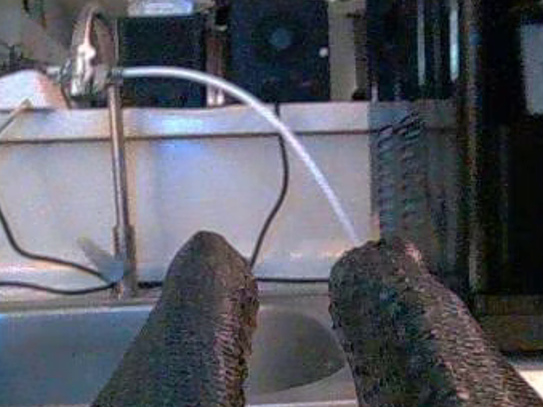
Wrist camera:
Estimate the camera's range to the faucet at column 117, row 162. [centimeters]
It's roughly 77.4 centimeters from the lens.
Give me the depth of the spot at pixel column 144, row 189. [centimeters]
It's roughly 84.5 centimeters from the lens.
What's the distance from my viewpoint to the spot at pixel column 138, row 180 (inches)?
The spot at pixel column 138, row 180 sits about 33.2 inches away.
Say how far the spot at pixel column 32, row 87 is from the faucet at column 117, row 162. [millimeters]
approx 142 millimeters
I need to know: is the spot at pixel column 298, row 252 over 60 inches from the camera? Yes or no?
No
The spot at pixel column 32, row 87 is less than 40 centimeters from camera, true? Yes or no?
No
